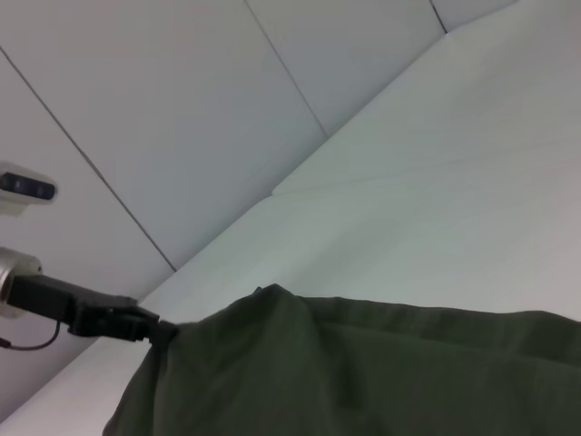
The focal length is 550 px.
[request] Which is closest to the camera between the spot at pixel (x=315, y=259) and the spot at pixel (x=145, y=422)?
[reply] spot at pixel (x=145, y=422)
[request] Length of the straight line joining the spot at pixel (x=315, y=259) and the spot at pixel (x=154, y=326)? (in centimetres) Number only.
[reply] 17.9
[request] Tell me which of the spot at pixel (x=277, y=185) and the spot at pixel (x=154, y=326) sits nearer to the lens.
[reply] spot at pixel (x=154, y=326)
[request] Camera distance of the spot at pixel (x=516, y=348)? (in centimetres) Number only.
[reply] 30.4
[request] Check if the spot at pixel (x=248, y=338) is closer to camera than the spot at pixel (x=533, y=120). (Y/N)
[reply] Y
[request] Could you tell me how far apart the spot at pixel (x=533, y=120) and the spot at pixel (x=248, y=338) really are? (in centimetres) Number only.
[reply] 36.5
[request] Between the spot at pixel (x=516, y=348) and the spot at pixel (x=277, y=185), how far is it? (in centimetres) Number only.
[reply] 70.6
